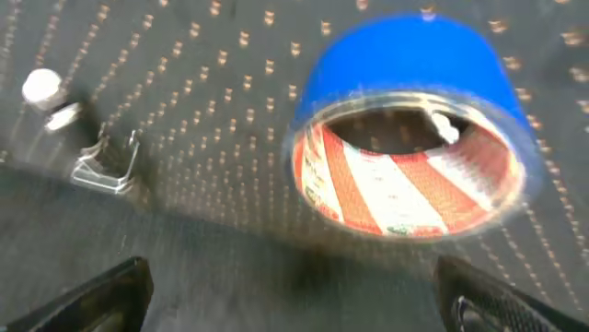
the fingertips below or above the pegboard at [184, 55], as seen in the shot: below
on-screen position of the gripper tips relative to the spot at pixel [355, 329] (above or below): above
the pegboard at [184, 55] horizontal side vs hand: left
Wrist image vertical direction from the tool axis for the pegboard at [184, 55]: up
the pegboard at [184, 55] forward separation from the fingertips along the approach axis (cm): 9.5
